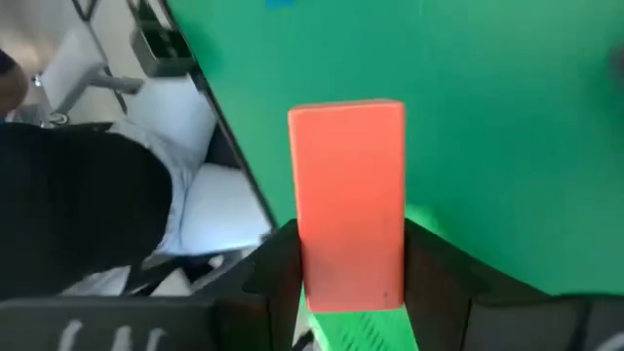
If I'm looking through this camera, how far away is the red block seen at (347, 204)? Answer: 8.6 centimetres
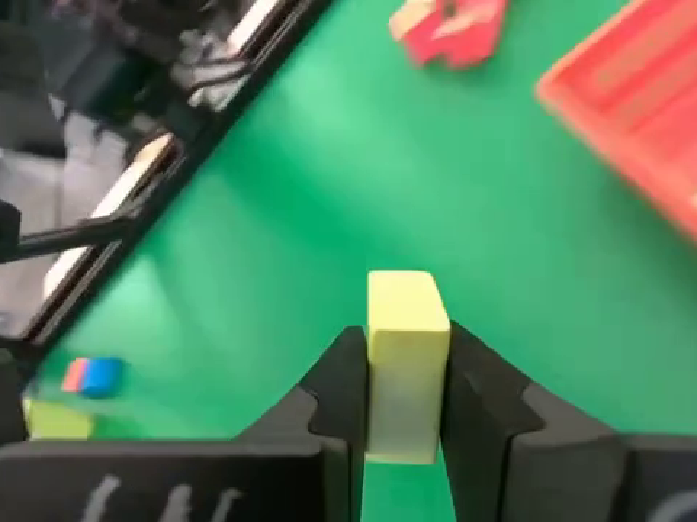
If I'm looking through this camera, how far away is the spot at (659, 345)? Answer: 18.0 centimetres
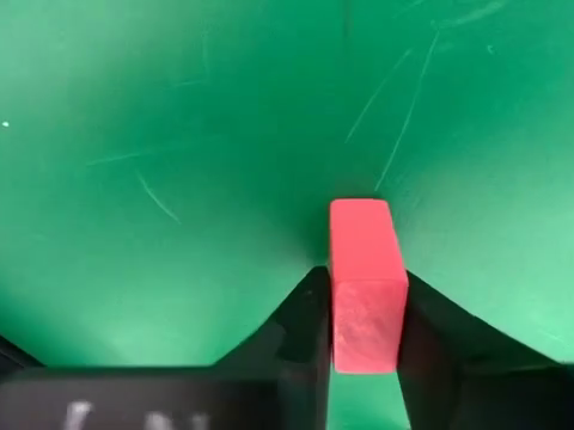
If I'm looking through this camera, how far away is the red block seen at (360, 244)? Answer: 8.8 centimetres
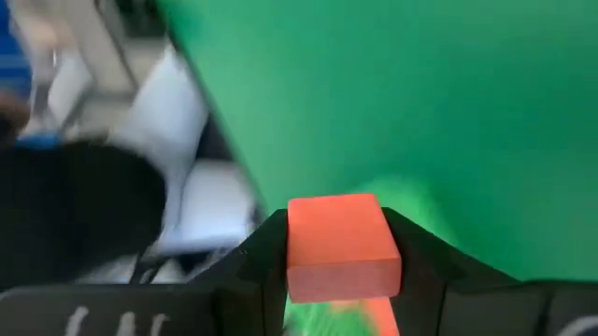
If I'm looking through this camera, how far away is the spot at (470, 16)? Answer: 14.3 centimetres
